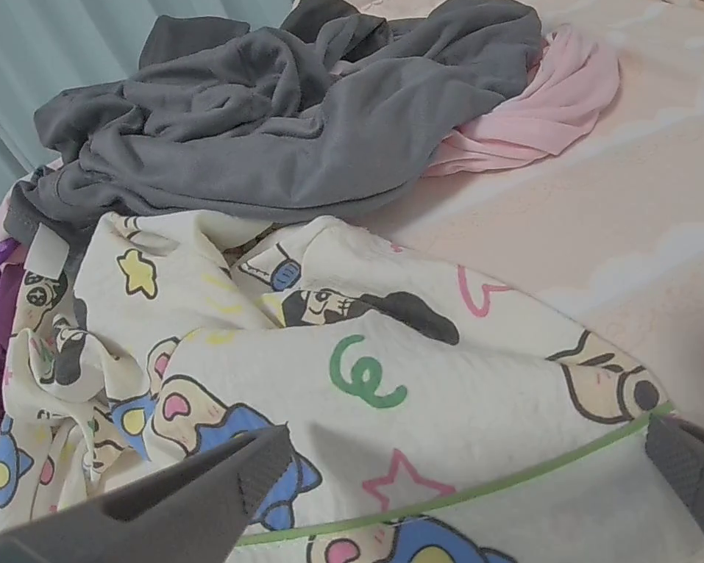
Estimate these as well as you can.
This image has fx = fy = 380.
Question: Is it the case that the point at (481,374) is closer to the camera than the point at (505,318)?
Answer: Yep

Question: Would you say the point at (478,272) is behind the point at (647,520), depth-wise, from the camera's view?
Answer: Yep

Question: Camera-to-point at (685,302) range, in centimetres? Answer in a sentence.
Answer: The point at (685,302) sits about 9.0 centimetres away.

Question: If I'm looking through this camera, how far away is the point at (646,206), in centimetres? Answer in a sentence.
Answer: I'd say 11.8 centimetres.

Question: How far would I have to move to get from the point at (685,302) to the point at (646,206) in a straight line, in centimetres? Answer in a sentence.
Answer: They're about 4.8 centimetres apart.

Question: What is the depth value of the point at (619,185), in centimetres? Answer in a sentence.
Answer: That's 13.1 centimetres.

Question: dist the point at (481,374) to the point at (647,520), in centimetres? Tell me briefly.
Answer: Approximately 5.9 centimetres.

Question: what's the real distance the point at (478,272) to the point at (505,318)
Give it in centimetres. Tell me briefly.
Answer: Just about 2.5 centimetres.

